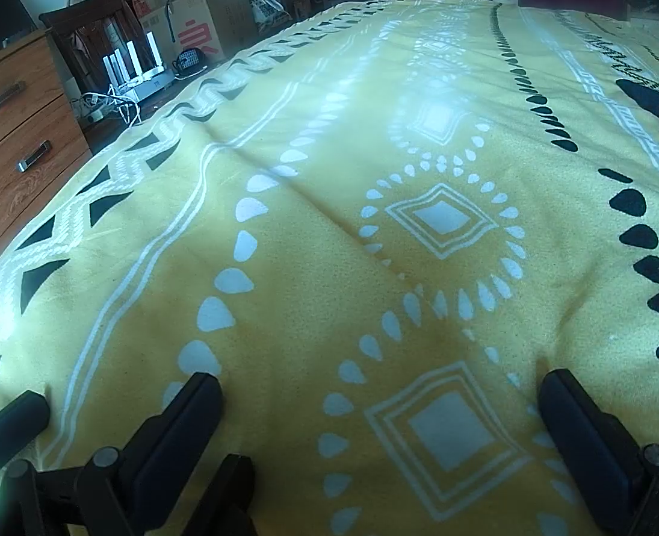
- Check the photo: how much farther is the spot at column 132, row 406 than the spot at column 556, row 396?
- 2.6 cm.
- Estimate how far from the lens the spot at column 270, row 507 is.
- 8.9 cm.
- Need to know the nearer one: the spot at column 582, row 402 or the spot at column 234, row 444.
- The spot at column 582, row 402.
